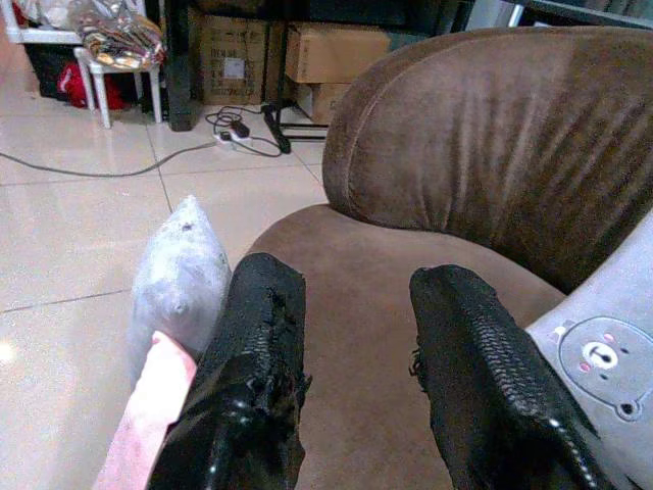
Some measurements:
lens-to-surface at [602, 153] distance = 59.4 centimetres
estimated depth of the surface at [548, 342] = 41.7 centimetres
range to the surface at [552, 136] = 62.8 centimetres
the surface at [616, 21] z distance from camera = 75.5 centimetres
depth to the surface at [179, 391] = 46.7 centimetres
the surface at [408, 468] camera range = 36.6 centimetres
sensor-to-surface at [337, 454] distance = 37.2 centimetres
